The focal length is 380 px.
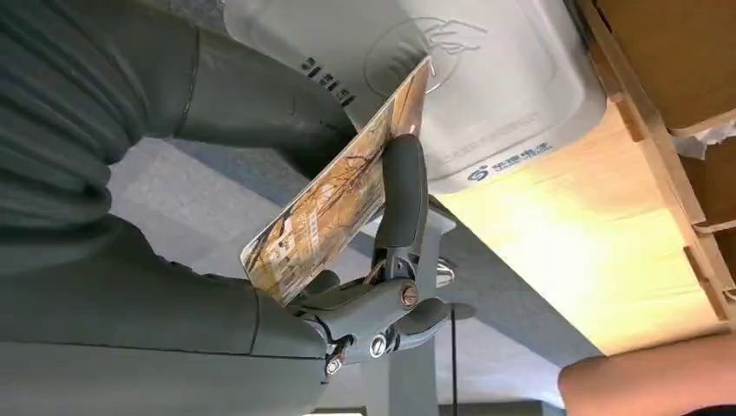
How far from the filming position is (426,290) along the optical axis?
1377mm

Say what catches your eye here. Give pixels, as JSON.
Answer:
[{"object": "white sensor", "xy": [468, 79]}, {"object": "card", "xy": [342, 190]}]

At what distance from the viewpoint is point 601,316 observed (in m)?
0.371
